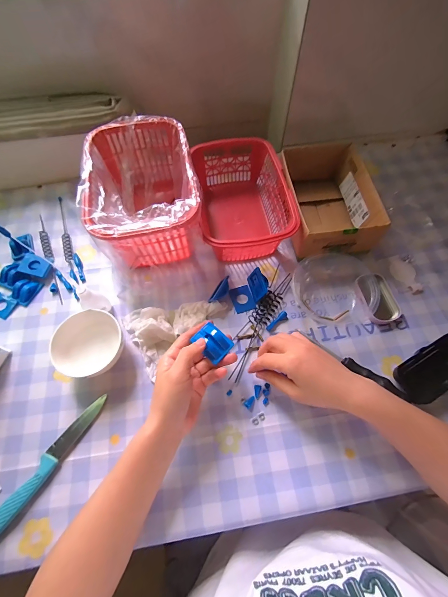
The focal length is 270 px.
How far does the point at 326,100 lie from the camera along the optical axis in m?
0.477

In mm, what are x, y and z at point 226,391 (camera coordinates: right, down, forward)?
(4, 124, 366)

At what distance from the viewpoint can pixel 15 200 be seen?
51.2 cm

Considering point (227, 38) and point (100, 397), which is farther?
point (227, 38)

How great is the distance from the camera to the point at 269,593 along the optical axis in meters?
0.243

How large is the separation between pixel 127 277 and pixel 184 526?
1.090 ft

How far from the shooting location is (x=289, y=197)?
0.415m

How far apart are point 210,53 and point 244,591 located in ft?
2.470

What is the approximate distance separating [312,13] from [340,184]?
9.36 inches

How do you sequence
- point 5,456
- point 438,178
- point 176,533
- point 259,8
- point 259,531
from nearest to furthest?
point 176,533 < point 5,456 < point 259,531 < point 259,8 < point 438,178

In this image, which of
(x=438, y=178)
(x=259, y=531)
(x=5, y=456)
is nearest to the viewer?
(x=5, y=456)

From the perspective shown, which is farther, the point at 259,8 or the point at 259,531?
the point at 259,8

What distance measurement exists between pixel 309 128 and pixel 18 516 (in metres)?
0.715

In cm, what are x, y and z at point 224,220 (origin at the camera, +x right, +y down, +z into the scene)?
(0.2, -13.9, 49.0)

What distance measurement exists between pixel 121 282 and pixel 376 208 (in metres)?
0.405

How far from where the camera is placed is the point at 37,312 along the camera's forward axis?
0.421m

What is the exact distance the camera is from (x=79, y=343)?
37.4 centimetres

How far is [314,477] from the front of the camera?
1.063 feet

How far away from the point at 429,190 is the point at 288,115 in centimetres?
29.4

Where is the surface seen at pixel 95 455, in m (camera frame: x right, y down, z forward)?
(-0.157, 0.192, 0.335)

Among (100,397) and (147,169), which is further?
(147,169)

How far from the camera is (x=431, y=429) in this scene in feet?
0.911

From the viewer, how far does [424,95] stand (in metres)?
0.541
